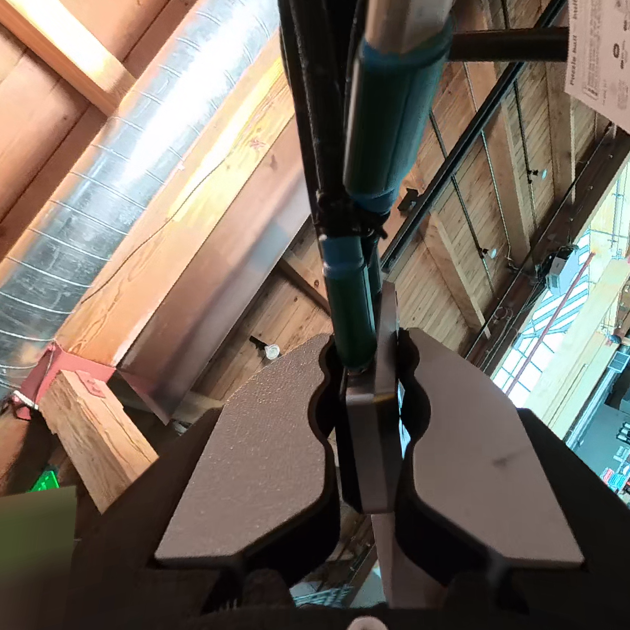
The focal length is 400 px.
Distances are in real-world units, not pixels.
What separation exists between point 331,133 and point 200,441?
0.069 m

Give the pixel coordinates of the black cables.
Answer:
[293, 39]

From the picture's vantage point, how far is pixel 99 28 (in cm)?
213.4

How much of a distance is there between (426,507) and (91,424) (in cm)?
176.9

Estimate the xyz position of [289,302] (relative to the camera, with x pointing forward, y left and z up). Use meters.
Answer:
(3.355, 0.176, 0.078)

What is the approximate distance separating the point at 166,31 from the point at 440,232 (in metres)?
2.580

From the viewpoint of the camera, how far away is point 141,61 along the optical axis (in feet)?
7.354

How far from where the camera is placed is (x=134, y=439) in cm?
158.5

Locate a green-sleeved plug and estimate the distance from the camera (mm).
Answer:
(350,319), 101 mm

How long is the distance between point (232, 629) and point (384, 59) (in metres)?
0.084

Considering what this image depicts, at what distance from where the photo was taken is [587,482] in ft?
0.217

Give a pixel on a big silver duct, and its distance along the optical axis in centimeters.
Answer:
(106,220), 159.7 centimeters

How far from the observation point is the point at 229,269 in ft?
6.538

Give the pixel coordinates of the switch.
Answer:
(368,443)

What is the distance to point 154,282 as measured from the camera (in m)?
2.044

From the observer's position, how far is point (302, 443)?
8.2cm

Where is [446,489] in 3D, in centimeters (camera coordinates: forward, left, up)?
(6.8, -2.4, -3.2)

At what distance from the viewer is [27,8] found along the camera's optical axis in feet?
5.443
